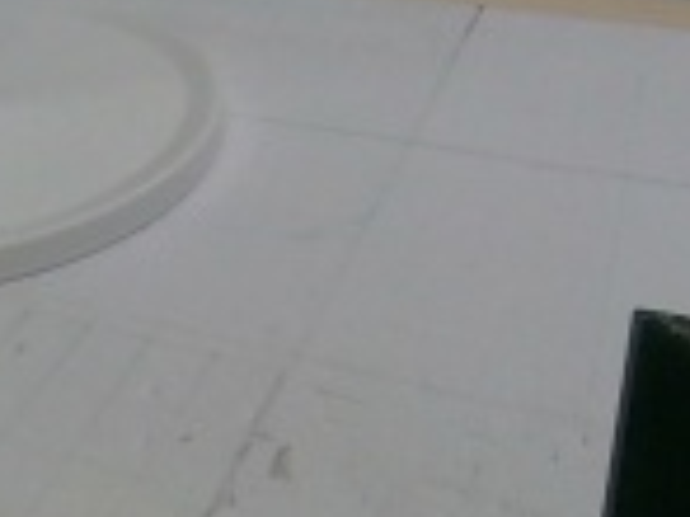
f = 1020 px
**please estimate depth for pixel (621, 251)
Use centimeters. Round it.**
Estimated at 33 cm.

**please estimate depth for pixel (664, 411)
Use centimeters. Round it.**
Estimated at 10 cm.

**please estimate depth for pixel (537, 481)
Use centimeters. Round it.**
Estimated at 25 cm.

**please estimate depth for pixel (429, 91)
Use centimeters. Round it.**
Estimated at 41 cm.

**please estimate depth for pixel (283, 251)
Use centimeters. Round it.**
Estimated at 32 cm.

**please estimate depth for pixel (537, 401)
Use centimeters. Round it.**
Estimated at 27 cm.

